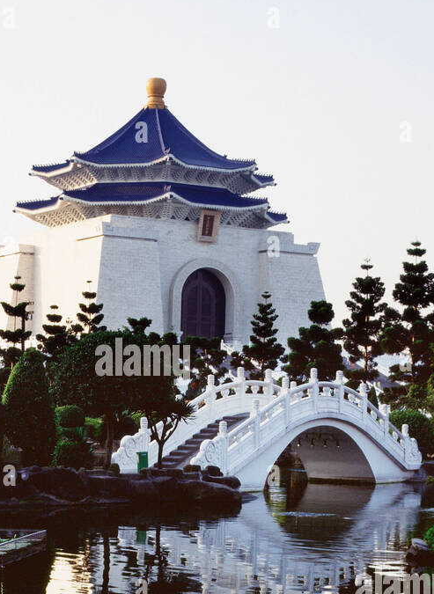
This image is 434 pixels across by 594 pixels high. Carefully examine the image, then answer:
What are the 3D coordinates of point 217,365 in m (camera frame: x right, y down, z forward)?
(0.04, 3.34, 55.36)

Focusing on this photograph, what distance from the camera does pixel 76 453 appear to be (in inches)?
1333

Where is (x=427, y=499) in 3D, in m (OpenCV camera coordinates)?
(6.72, 6.47, 36.33)

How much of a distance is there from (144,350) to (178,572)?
1473 centimetres

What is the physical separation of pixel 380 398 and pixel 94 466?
66.3 ft

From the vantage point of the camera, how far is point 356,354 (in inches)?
2178

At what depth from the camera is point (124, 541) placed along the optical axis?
22.5 m

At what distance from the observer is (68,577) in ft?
56.3

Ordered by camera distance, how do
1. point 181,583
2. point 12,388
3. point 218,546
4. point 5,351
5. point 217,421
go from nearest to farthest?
point 181,583 < point 218,546 < point 12,388 < point 217,421 < point 5,351

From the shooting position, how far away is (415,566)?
65.5 ft

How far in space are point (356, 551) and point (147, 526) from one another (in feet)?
17.9

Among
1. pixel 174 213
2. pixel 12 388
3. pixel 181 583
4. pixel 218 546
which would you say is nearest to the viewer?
pixel 181 583

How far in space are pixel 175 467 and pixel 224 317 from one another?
117ft

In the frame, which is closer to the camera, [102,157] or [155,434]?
[155,434]

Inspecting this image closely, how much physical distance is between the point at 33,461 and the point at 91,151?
39.7m

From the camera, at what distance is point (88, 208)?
225 ft

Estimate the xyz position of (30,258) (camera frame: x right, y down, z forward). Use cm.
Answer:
(-1199, -250, 7286)

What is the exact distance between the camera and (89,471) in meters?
32.6

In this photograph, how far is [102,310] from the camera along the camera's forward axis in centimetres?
6330

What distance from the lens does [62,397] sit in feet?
111

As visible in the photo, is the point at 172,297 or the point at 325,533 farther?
the point at 172,297

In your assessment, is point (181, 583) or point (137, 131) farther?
point (137, 131)

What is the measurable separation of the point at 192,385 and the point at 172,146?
79.8ft
